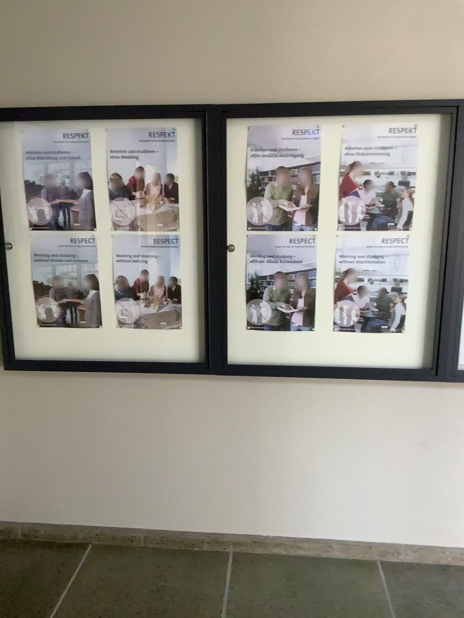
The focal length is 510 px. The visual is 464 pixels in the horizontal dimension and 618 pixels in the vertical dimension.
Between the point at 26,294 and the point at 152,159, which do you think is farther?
the point at 26,294

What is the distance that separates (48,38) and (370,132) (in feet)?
4.45

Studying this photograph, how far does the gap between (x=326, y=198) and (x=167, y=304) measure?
82 cm

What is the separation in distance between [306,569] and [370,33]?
225 centimetres

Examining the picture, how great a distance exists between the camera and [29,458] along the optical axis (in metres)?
2.47

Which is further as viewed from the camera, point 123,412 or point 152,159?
point 123,412

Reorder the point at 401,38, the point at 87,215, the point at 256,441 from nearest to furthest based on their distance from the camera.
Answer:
1. the point at 401,38
2. the point at 87,215
3. the point at 256,441

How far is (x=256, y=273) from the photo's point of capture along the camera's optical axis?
7.19ft

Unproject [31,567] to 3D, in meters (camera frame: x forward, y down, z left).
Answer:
(2.30, 1.19, 0.89)

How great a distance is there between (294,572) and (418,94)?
2.08 meters

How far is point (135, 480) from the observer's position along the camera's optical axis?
244 cm

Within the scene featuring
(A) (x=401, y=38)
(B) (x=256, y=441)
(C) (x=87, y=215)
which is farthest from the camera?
(B) (x=256, y=441)

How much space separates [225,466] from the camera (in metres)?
2.39

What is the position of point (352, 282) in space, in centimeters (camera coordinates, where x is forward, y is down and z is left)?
(217, -8, -52)

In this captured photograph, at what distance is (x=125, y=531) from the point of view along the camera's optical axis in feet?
8.14

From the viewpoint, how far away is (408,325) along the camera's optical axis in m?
2.19

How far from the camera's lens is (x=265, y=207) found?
7.00 feet

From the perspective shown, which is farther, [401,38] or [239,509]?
[239,509]

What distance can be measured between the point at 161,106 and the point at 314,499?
1865 mm

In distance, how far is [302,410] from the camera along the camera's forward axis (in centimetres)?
231

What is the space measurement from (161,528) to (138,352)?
0.88m

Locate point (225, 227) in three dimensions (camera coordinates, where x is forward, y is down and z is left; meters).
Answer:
(2.17, -0.32, 0.03)

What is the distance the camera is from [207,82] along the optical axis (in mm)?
2064
